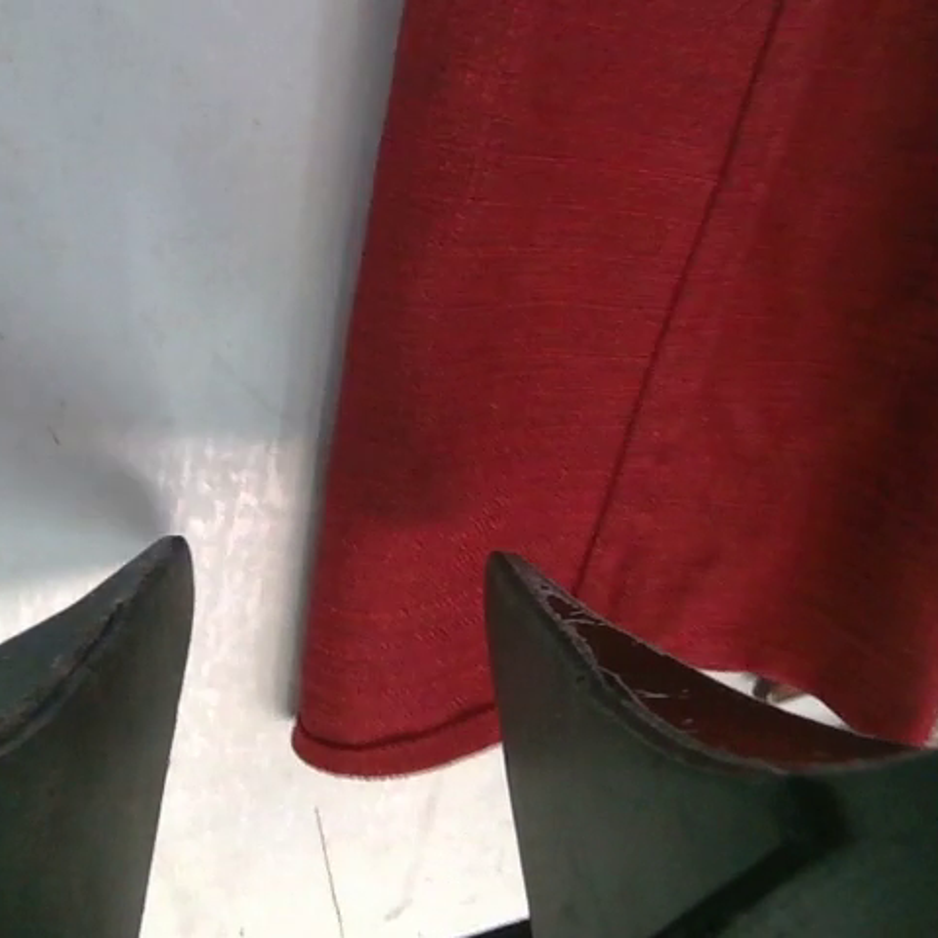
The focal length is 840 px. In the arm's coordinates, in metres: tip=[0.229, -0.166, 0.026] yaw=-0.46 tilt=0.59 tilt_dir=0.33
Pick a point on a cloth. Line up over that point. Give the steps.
Cloth: pixel (765, 223)
Spot straight below the gripper: (295, 523)
Gap right in the image: about 0.106 m
Gap up in the image: about 0.050 m
Image right, in the arm's axes = (cos(yaw), sin(yaw)) = (cos(-0.46), sin(-0.46)) = (0.896, -0.444)
Image up, in the arm's axes = (-sin(yaw), cos(yaw)) = (0.444, 0.896)
Move = gap right * image right + gap up * image up = 0.106 * (0.896, -0.444) + 0.050 * (0.444, 0.896) = (0.117, -0.002) m
New position = tip + move = (0.229, -0.166) + (0.117, -0.002) = (0.346, -0.168) m
Distance to move = sqrt(0.117^2 + (-0.002)^2) = 0.117 m
Lined up already (within 0.02 m)? 0.117 >= 0.02, so no
